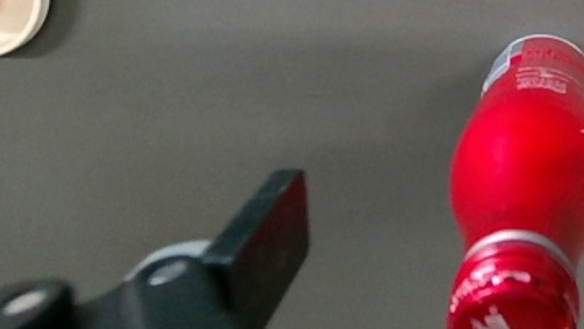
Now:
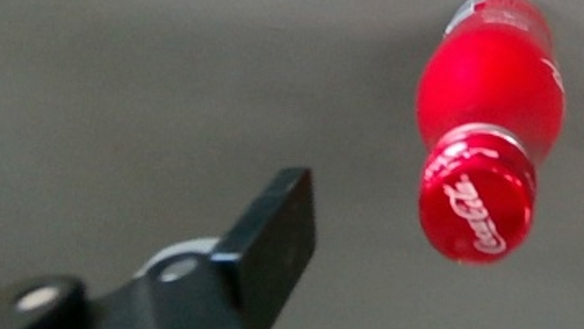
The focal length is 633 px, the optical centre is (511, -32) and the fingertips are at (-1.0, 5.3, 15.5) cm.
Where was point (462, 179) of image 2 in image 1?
[491, 312]
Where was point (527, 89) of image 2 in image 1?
[566, 174]
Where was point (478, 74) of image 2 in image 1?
[512, 161]
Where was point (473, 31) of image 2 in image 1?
[507, 101]
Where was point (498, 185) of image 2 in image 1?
[531, 314]
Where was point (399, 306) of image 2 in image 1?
out of view
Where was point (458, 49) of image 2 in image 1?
[492, 124]
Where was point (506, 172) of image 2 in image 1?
[540, 297]
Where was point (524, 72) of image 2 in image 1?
[562, 153]
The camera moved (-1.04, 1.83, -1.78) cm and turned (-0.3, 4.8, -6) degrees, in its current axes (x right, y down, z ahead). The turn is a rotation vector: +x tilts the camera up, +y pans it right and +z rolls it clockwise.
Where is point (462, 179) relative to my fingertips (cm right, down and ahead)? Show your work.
Same point in image 1: (491, 312)
Lens distortion: small
With the camera's turn undone = (491, 312) rotated by (0.3, -4.8, 6) degrees = (402, 304)
Parallax in y = 304 − 179 = 125 px
Pixels from centre = 304 − (-32) = 336 px
Depth = (focal length × move down − pixels from centre × move ahead) / parallax = (633 × 1.83 − 336 × (-1.78)) / 125 = (1158.39 − (-598.08)) / 125 = 1756.47 / 125 = 14.1 cm
Right of the camera = (x − centre x) × depth / focal length = (462 − 511) × 14.1 / 633 = -1.1 cm
Down from the camera = (y − centre y) × depth / focal length = (179 − (-32)) × 14.1 / 633 = 4.7 cm
From the fingertips = (right, down, depth) − fingertips = (-1.1, 4.7, 14.1) − (-1.0, 5.3, 15.5) = (-0.1, -0.6, -1.4) cm
Would the fingertips close on that exact spot? yes
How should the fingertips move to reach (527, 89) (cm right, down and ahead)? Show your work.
Same point in image 1: (566, 174)
Lens distortion: small
With the camera's turn undone = (566, 174) rotated by (0.3, -4.8, 6) degrees = (491, 172)
Parallax in y = 172 − 89 = 83 px
Pixels from centre = 172 − (-32) = 204 px
Depth = (focal length × move down − pixels from centre × move ahead) / parallax = (633 × 1.83 − 204 × (-1.78)) / 83 = (1158.39 − (-363.12)) / 83 = 1521.51 / 83 = 18.3 cm
Right of the camera = (x − centre x) × depth / focal length = (527 − 511) × 18.3 / 633 = 0.5 cm
Down from the camera = (y − centre y) × depth / focal length = (89 − (-32)) × 18.3 / 633 = 3.5 cm
From the fingertips = (right, down, depth) − fingertips = (0.5, 3.5, 18.3) − (-1.0, 5.3, 15.5) = (1.5, -1.8, 2.8) cm
Would the fingertips close on that exact spot? no
